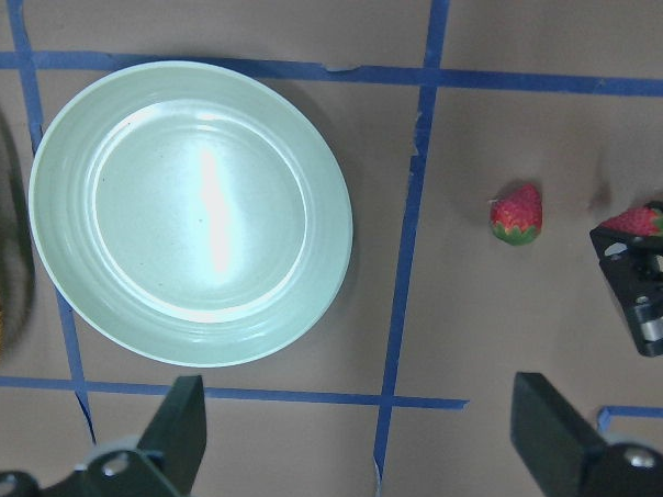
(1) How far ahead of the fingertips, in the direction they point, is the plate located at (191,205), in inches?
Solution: 7.0 in
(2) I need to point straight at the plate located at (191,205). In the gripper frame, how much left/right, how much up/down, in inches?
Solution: 3.9 in left, then 1.5 in up
